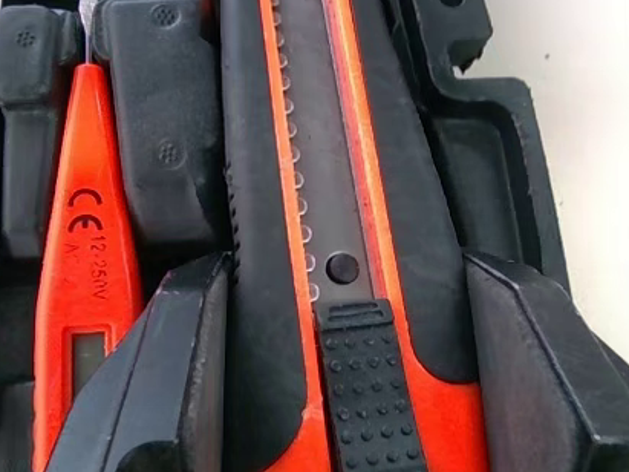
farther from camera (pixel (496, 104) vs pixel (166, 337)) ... Pixel (496, 104).
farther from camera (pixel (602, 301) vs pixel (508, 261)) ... Pixel (602, 301).
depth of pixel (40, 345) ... 3.5 inches.
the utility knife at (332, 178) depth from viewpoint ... 4.2 inches.
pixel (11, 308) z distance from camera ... 4.0 inches.
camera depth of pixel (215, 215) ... 4.0 inches.
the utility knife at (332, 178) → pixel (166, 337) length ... 1.7 inches.
